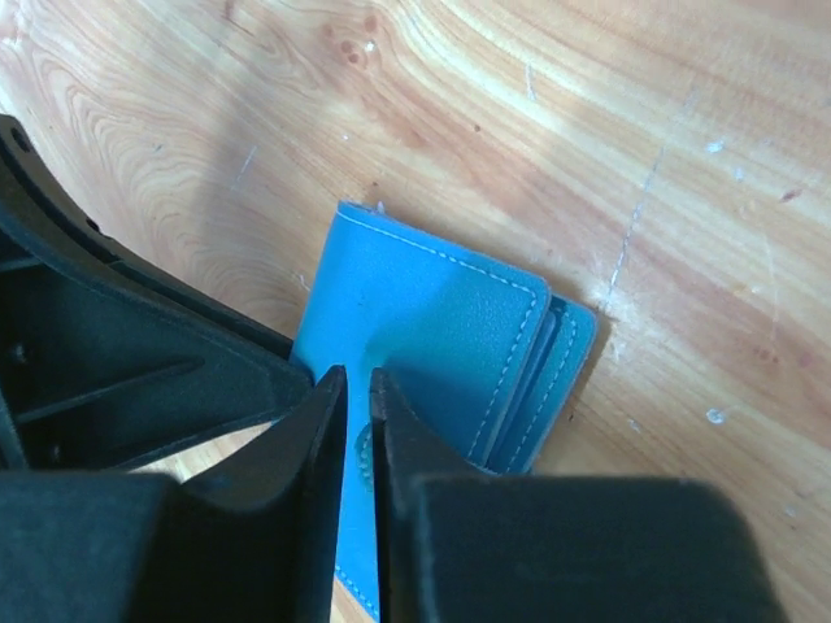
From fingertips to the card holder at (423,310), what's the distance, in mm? 25 mm
